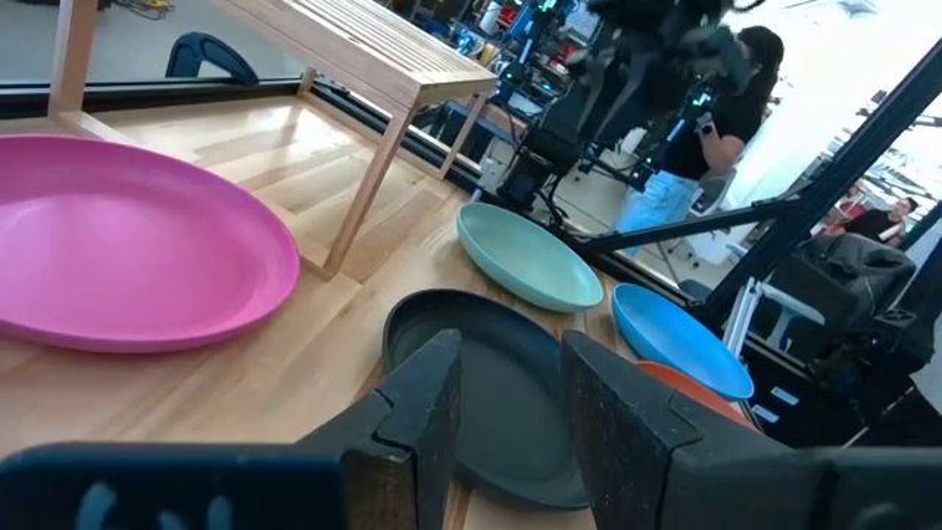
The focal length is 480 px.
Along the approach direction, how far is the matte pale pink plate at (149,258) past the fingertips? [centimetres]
18.6

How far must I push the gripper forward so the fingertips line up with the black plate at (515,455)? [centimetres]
15.5

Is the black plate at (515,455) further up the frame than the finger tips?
no

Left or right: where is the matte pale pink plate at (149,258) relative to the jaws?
left

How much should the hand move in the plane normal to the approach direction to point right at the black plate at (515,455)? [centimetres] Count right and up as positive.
1.6, -16.6

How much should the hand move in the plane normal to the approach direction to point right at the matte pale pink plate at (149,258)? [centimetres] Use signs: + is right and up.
-21.6, -4.0

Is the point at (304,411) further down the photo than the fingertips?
yes

